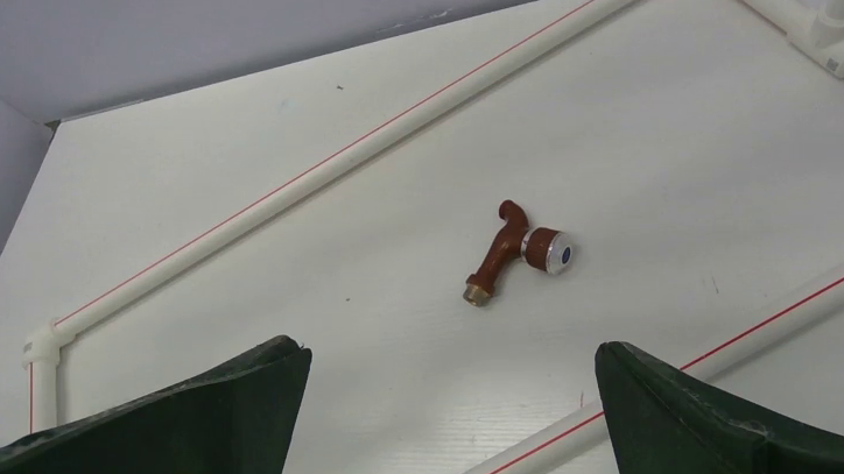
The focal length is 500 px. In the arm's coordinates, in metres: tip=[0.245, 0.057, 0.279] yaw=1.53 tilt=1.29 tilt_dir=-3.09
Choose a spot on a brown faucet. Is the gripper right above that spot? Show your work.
Brown faucet: pixel (511, 250)
Spot straight below the gripper: (562, 436)
Gap right in the image: about -0.034 m
Gap up in the image: about 0.162 m
Image right, in the arm's axes = (cos(yaw), sin(yaw)) = (cos(1.53), sin(1.53)) = (0.041, 0.999)
Image up, in the arm's axes = (-sin(yaw), cos(yaw)) = (-0.999, 0.041)
Move = gap right * image right + gap up * image up = -0.034 * (0.041, 0.999) + 0.162 * (-0.999, 0.041) = (-0.163, -0.027) m
Goal = tip + move = (0.245, 0.057) + (-0.163, -0.027) = (0.082, 0.030) m
Length of the move = sqrt((-0.163)^2 + (-0.027)^2) = 0.165 m
Lined up (within 0.02 m)? 0.165 >= 0.02, so no
